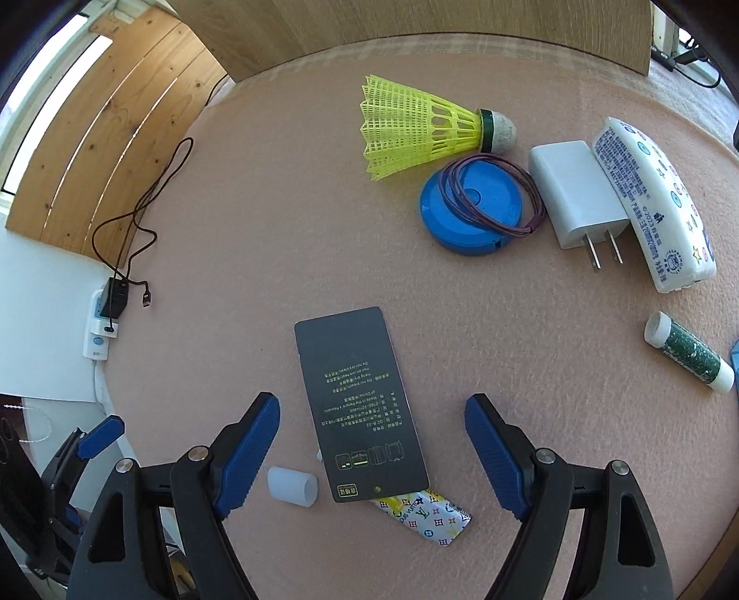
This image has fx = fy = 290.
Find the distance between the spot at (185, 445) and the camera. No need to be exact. It's 20 centimetres away.
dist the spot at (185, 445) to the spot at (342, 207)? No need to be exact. That's roughly 24 centimetres.
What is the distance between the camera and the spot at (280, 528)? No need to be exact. Approximately 15 centimetres.
